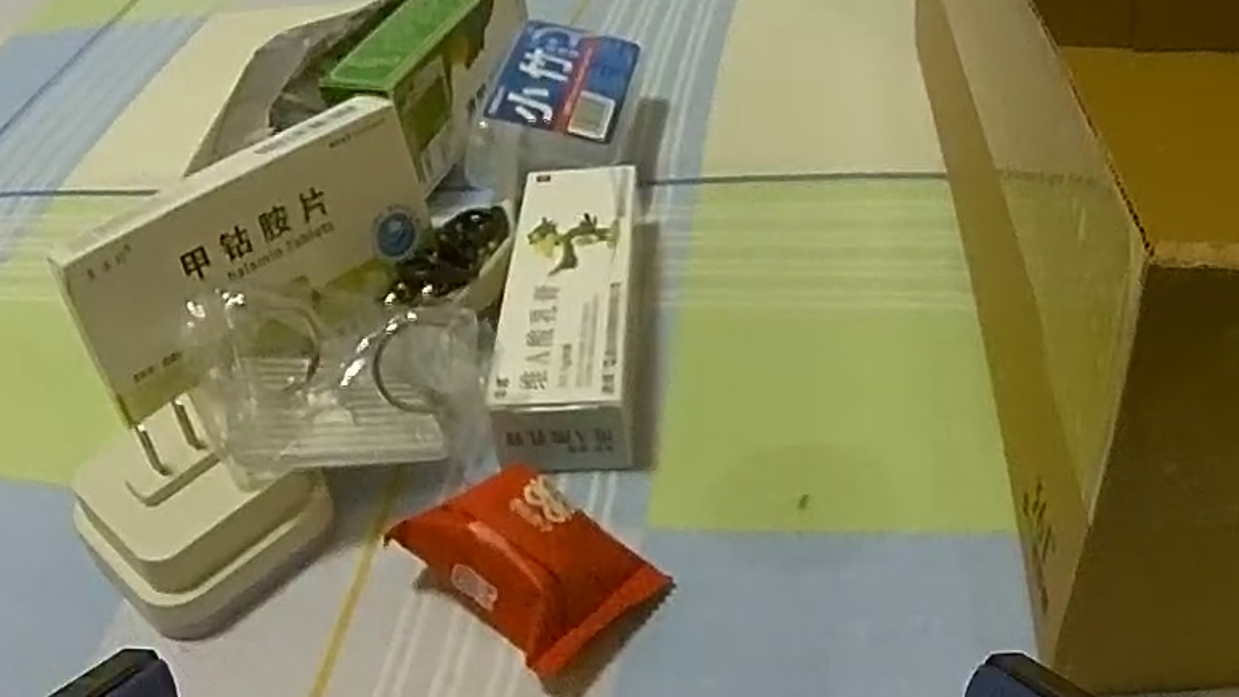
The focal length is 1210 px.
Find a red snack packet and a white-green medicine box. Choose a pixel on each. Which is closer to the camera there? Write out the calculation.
Red snack packet: pixel (528, 558), depth ≈ 29.3 cm
White-green medicine box: pixel (239, 269), depth ≈ 36.5 cm
Comparison: 29.3 < 36.5
Closer: red snack packet
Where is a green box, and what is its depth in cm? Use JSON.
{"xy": [432, 52], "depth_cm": 45.1}
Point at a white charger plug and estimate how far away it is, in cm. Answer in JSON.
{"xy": [207, 517], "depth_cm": 31.3}
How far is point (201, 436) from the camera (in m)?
0.331
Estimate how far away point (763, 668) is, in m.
0.290
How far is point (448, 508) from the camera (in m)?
0.308
